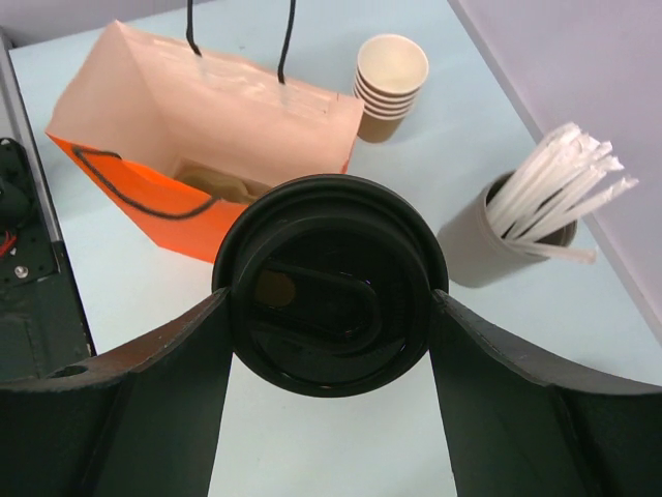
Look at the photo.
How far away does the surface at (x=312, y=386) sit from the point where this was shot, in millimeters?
157 mm
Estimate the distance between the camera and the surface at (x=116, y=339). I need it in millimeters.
496 mm
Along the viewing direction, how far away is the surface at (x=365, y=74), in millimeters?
526 mm
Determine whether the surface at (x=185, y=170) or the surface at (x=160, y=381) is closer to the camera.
the surface at (x=160, y=381)
